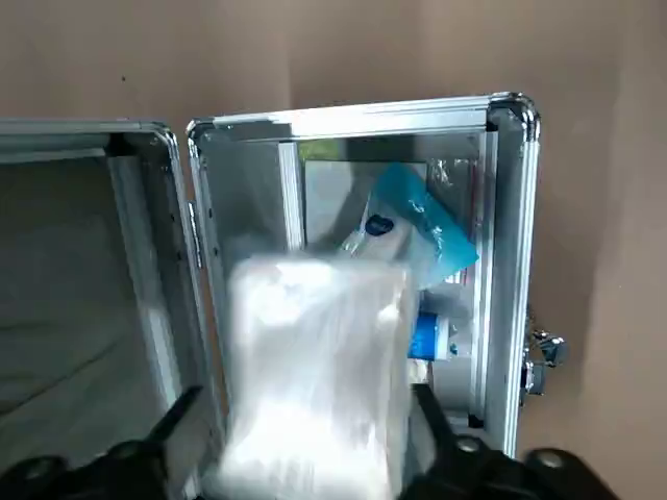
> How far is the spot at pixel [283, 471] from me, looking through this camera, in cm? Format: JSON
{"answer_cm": 17.3}
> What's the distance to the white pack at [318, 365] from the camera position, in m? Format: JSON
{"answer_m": 0.169}
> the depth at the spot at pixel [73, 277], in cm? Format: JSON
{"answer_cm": 18.4}
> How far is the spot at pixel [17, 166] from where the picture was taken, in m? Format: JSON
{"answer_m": 0.161}
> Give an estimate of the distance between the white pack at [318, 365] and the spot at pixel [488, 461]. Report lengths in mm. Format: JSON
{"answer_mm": 87}
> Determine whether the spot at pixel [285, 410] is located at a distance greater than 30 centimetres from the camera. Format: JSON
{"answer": false}
